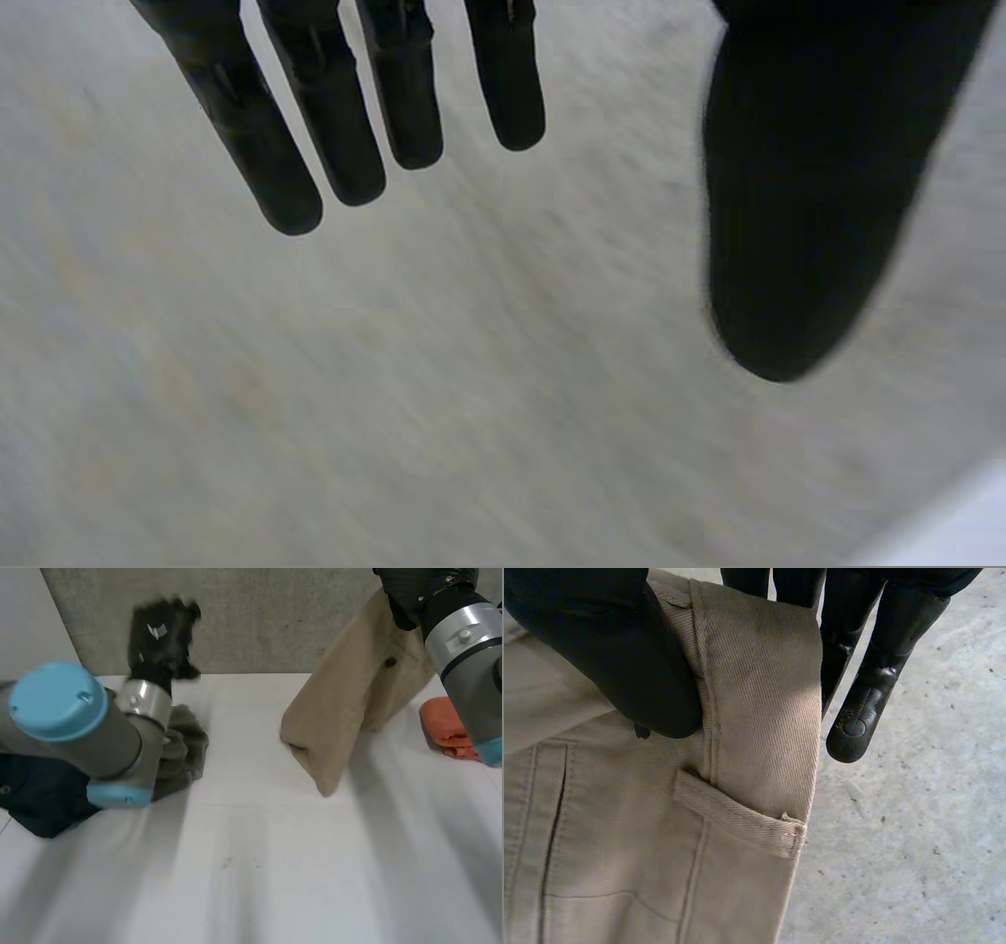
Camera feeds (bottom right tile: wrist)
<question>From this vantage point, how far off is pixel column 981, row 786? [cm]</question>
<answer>It's about 58.7 cm away.</answer>
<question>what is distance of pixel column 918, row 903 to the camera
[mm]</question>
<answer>Close to 543 mm.</answer>
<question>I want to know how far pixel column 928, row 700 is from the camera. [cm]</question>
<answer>Roughly 62.3 cm from the viewpoint.</answer>
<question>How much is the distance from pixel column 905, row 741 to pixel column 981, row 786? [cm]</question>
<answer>About 16.5 cm apart.</answer>
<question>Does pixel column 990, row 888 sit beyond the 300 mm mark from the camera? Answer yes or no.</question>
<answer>Yes</answer>
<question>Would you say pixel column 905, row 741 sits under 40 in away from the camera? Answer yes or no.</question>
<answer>Yes</answer>
